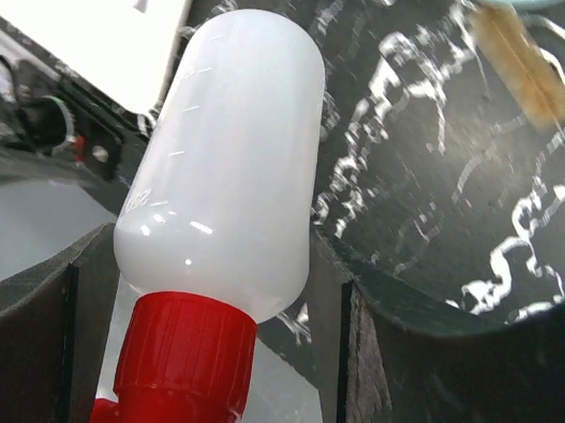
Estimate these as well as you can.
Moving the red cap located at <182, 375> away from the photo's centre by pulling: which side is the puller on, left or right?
left
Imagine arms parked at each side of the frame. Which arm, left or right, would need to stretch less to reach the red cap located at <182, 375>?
left
